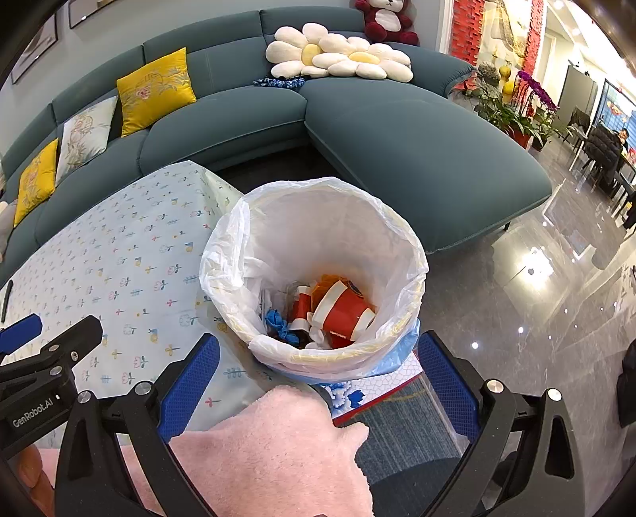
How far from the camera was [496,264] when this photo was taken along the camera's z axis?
829 millimetres

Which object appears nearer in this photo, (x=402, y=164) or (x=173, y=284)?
(x=173, y=284)

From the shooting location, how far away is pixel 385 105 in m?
0.682

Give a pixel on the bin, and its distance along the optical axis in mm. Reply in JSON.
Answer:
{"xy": [318, 278], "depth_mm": 477}

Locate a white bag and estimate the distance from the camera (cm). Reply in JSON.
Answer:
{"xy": [223, 255], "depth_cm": 25.9}

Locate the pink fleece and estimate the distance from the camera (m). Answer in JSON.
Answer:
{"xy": [270, 449], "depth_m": 0.135}

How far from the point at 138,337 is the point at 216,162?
811 millimetres

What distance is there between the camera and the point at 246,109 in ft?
2.554

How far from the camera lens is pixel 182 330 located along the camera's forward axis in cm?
24.8

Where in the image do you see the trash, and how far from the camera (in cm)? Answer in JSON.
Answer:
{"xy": [338, 310], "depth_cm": 38.9}

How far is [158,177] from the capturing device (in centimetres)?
44.4

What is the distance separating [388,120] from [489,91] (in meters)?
1.311

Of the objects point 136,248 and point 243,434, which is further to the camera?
point 136,248

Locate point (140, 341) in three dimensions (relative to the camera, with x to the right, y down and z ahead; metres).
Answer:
(-0.223, 0.092, 0.238)

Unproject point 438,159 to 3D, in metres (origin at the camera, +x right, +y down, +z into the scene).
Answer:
(0.285, -0.259, 0.505)

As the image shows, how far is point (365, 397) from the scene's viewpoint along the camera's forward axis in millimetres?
413

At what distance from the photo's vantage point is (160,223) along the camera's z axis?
0.355 meters

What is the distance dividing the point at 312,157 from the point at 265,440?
50.21 inches

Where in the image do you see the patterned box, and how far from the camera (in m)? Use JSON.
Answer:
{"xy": [370, 386], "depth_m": 0.425}

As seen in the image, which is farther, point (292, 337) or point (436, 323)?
point (436, 323)

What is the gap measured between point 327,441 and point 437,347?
5.36 inches

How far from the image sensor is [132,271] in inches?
11.76
